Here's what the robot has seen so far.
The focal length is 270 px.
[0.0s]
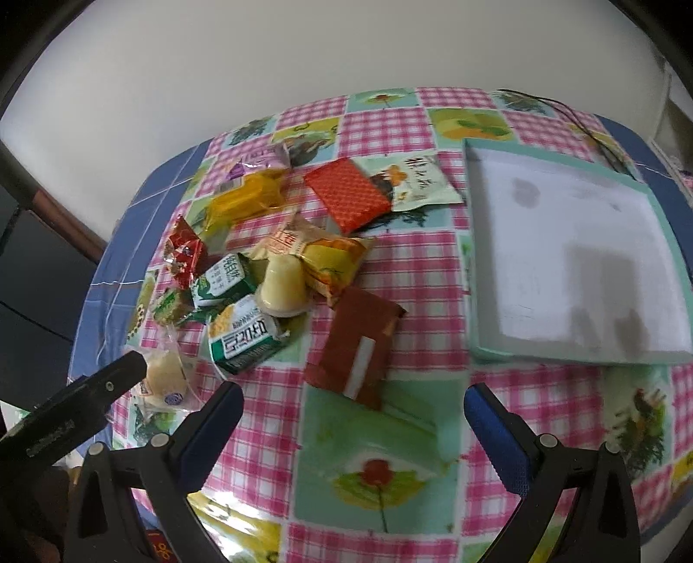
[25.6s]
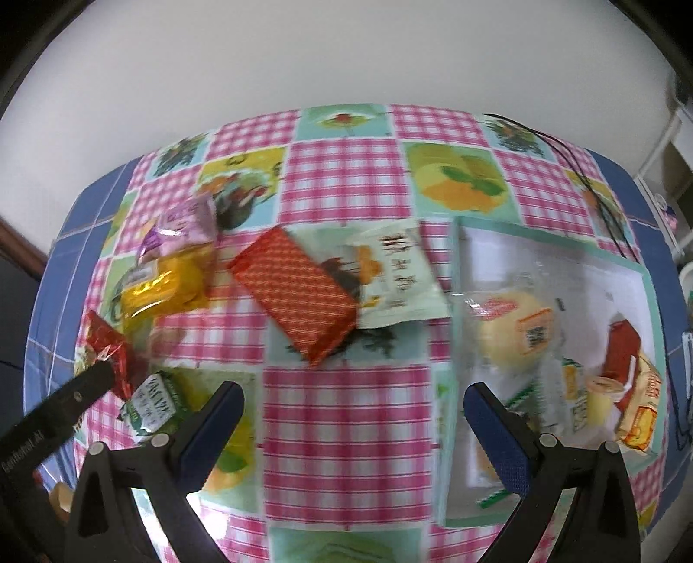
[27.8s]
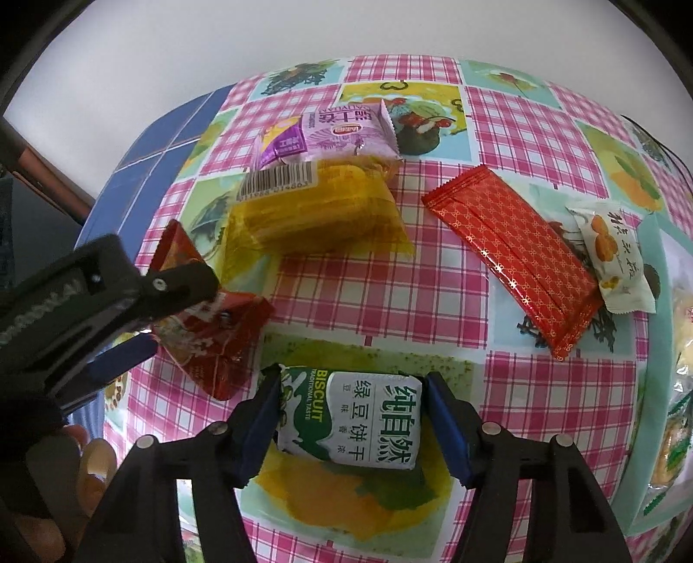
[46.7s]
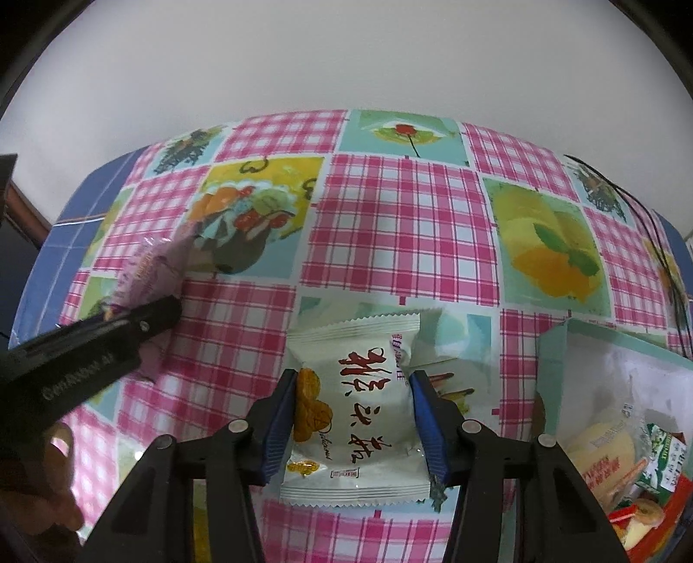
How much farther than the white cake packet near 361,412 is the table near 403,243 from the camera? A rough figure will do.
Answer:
About 61 millimeters further away.
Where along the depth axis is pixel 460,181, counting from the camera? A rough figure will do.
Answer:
Close to 181 millimeters.
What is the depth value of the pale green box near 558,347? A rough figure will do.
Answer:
It's 107 millimeters away.
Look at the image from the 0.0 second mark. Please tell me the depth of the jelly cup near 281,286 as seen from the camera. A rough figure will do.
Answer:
About 198 millimeters.
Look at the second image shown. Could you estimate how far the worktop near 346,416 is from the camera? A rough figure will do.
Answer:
Around 175 millimeters.
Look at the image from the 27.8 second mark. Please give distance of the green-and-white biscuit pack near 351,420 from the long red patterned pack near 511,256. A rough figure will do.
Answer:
Looks like 114 millimeters.
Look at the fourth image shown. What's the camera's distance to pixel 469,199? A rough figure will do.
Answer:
Roughly 173 millimeters.
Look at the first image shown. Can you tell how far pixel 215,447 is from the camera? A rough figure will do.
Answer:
78 millimeters or so.
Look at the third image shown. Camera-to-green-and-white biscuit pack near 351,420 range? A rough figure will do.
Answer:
I'd say 94 millimeters.
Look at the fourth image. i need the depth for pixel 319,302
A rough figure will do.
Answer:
I'd say 151 millimeters.
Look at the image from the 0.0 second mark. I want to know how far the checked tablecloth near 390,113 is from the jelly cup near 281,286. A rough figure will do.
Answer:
Roughly 310 millimeters.
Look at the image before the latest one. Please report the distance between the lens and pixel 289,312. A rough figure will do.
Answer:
I'd estimate 145 millimeters.
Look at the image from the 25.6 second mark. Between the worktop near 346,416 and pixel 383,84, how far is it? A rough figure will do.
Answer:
Around 386 millimeters.
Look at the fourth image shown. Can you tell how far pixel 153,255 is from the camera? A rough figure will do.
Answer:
126 millimeters or so.
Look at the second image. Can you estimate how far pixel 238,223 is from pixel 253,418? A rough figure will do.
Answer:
Straight line: 177 millimeters.
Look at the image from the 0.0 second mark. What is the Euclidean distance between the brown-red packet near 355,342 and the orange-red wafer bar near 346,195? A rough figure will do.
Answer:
It's about 157 millimeters.
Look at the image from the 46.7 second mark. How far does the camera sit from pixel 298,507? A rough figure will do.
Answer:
Pixel 298,507 sits about 108 millimeters away.
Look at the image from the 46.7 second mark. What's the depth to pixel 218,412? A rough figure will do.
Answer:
Depth: 129 millimeters.
